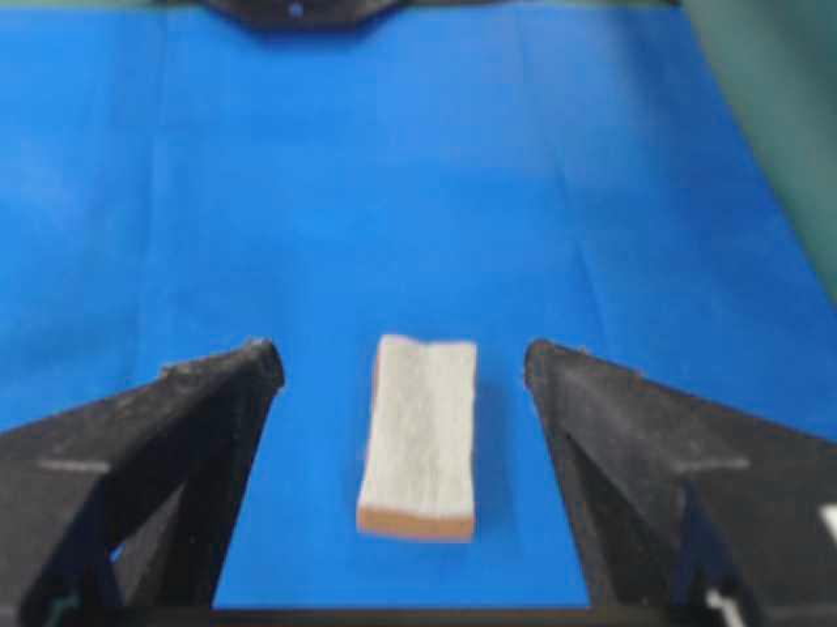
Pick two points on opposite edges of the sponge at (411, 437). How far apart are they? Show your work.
True span ~ 5.1 cm
Edges: (371, 434), (471, 443)
Span in the image = sqrt((471 - 371)**2 + (443 - 434)**2) = 100 px
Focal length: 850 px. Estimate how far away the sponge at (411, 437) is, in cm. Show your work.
Depth = focal length * true span / span in the image = 850 * 5.1 / 100 = 43.4 cm
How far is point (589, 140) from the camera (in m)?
0.634
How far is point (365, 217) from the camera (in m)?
0.565
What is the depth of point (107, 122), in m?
0.612
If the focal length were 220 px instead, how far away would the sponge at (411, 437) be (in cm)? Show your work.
Depth = focal length * true span / span in the image = 220 * 5.1 / 100 = 11.2 cm
